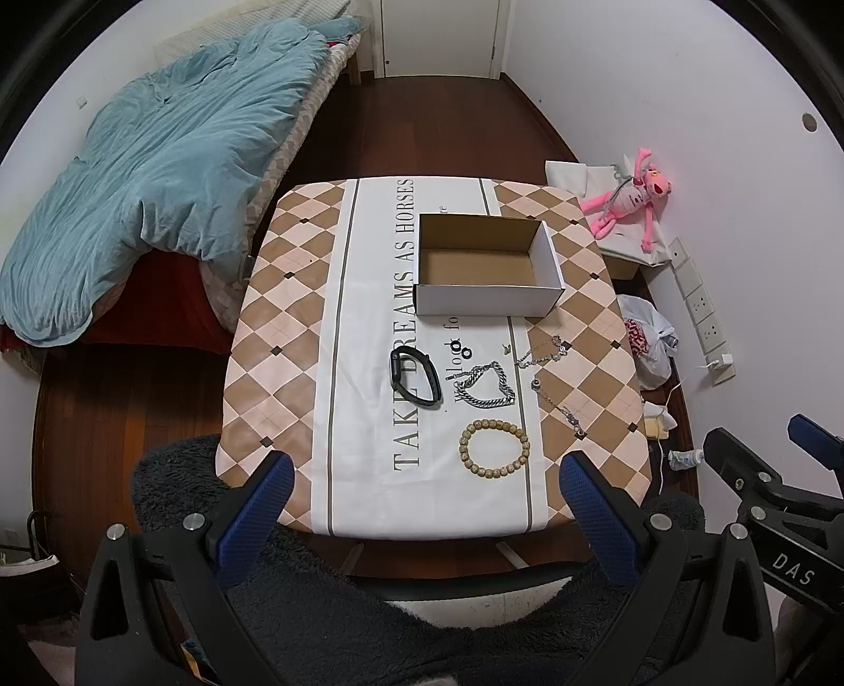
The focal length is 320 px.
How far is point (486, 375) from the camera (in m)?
0.390
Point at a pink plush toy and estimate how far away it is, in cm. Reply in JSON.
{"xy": [637, 193], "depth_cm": 73.7}
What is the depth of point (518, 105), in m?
1.555
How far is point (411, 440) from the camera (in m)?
0.358
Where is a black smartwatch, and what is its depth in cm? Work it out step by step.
Position in the image: (400, 351)
Endpoints: (391, 384), (434, 370)
Apparent span = sqrt((434 - 391)^2 + (384 - 370)^2) = 45 px
True span ≈ 5.3 cm
Depth = focal length * true span / apparent span = 320 * 5.3 / 45 = 37.7 cm
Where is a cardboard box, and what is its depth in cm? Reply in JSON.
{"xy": [479, 265], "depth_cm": 44.9}
